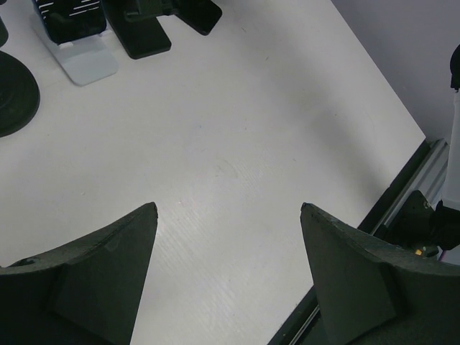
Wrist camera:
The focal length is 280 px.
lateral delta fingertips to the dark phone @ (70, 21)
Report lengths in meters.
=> left 0.182m
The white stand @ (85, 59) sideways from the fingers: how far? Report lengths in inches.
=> left 7.7in
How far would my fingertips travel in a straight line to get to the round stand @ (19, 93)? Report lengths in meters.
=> 0.322m
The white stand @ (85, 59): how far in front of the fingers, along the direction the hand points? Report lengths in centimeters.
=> 27.8cm
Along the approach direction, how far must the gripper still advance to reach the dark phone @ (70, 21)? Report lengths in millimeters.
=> 257mm
